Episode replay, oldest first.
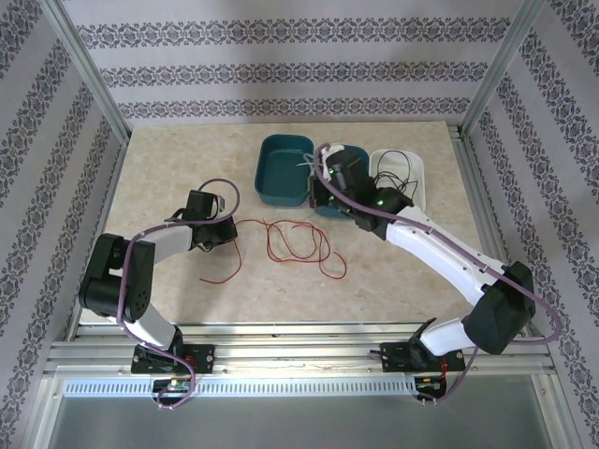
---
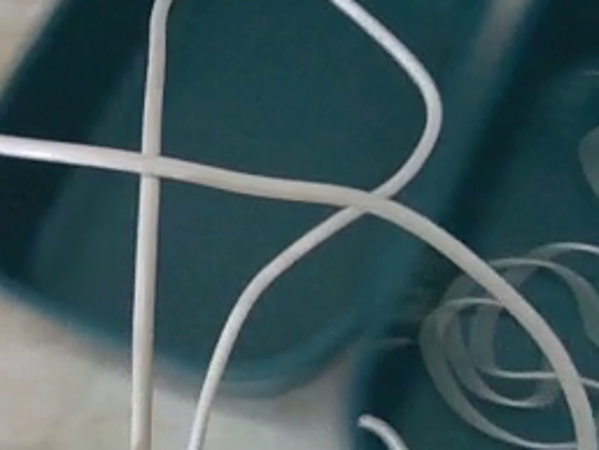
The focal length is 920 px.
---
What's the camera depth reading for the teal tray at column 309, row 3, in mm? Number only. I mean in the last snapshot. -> 434
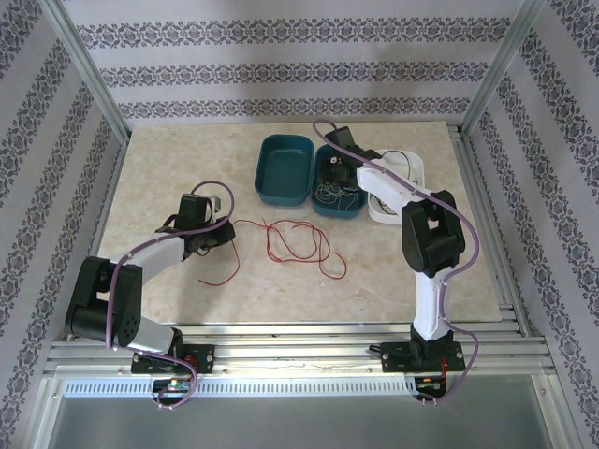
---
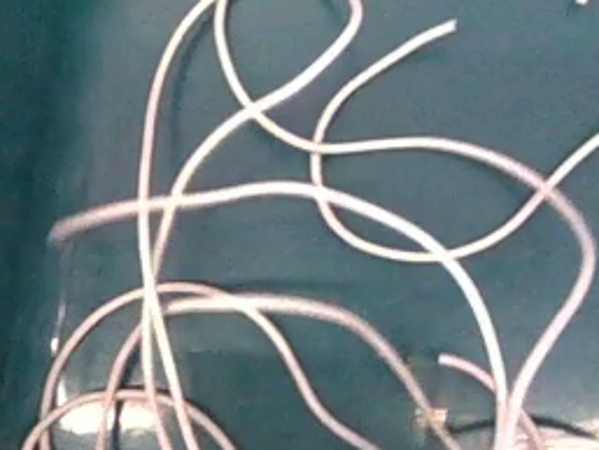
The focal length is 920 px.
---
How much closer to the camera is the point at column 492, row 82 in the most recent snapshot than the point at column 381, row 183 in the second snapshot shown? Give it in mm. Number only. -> 207
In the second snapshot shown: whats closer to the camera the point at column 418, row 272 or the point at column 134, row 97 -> point at column 418, row 272
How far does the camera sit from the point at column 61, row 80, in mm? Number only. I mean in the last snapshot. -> 175
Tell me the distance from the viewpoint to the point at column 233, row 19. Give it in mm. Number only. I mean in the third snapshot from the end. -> 433
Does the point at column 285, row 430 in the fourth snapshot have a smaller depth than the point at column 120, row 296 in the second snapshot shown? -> yes
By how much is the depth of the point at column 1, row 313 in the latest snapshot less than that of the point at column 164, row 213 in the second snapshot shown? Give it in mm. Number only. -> 222
